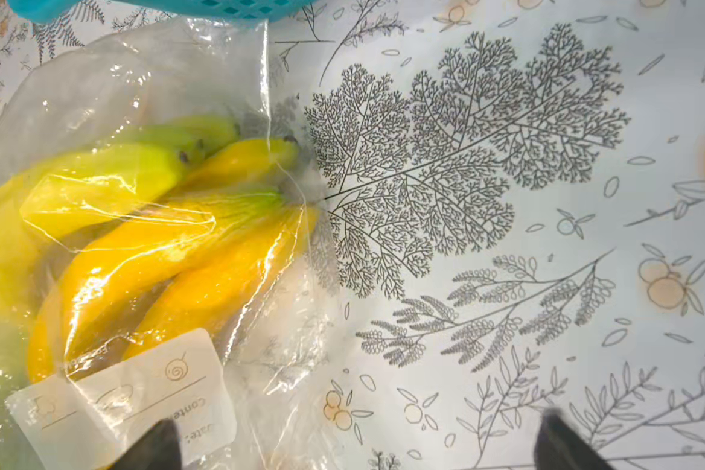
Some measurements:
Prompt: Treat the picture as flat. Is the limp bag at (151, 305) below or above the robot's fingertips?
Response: above

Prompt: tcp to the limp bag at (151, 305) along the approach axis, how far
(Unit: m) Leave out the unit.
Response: 0.080

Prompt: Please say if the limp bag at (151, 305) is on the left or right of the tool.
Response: left

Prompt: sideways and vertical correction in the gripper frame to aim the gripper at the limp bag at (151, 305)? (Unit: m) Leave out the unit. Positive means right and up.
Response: -0.090, -0.028

